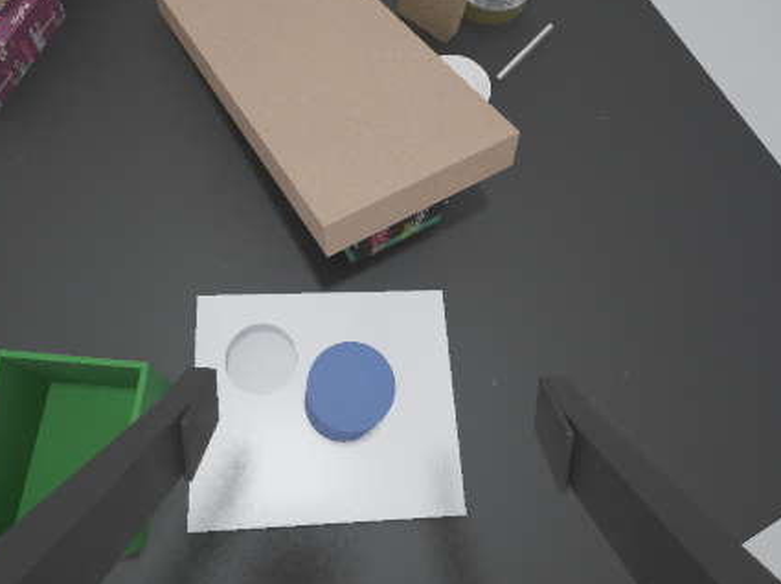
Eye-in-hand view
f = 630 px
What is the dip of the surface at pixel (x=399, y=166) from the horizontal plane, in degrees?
16
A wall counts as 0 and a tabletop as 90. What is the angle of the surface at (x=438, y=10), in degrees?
0
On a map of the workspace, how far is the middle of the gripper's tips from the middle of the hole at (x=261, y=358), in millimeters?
62
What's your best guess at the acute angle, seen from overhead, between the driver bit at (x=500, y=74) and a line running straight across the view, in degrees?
49
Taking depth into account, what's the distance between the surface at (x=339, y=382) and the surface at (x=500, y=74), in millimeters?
277
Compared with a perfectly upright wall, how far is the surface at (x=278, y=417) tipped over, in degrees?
90
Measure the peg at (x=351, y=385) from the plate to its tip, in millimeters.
53
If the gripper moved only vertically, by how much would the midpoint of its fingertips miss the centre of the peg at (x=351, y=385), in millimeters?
25
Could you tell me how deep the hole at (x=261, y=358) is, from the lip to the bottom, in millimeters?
19
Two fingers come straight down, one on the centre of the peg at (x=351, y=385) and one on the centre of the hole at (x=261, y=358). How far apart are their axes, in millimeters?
50
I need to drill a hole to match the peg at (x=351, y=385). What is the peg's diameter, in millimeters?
42
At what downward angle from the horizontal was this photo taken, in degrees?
70
